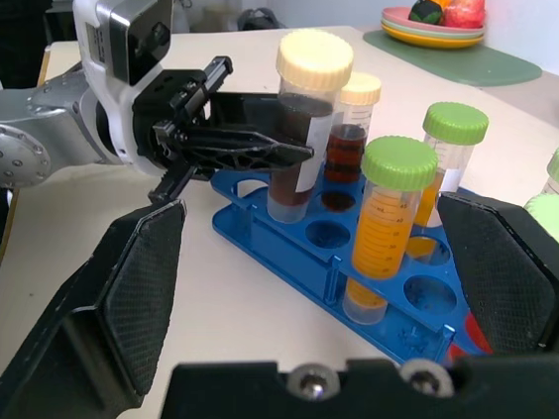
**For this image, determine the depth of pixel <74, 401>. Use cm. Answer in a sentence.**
The camera is separated from pixel <74, 401> by 6.1 centimetres.

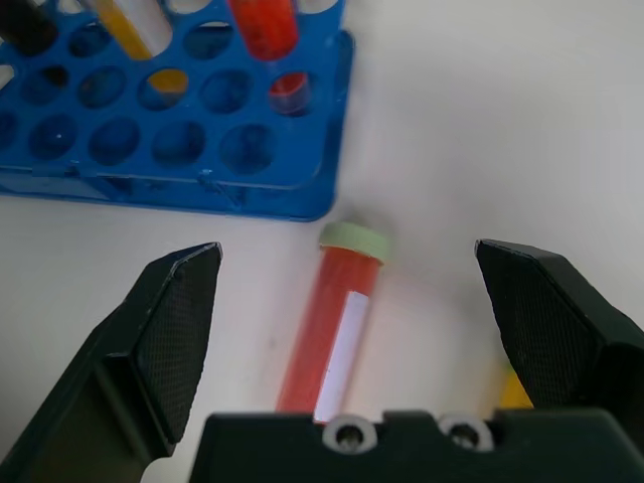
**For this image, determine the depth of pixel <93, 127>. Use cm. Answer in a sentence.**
The camera is separated from pixel <93, 127> by 20.0 centimetres.

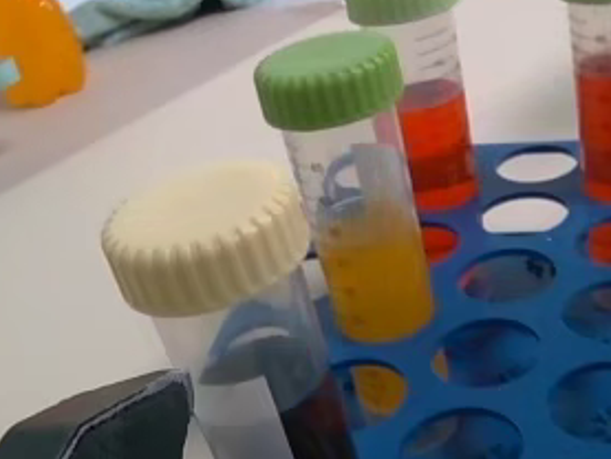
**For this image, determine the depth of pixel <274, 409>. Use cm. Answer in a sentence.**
The camera is separated from pixel <274, 409> by 15.5 centimetres.

